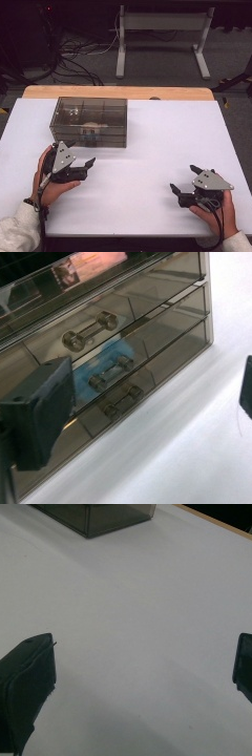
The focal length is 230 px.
- the small bar handle at (x=89, y=331) z-depth: 13.9 cm.
- point (x=66, y=442) z-depth: 17.0 cm.
- point (x=229, y=335) z-depth: 23.3 cm.
- point (x=229, y=294) z-depth: 29.8 cm.
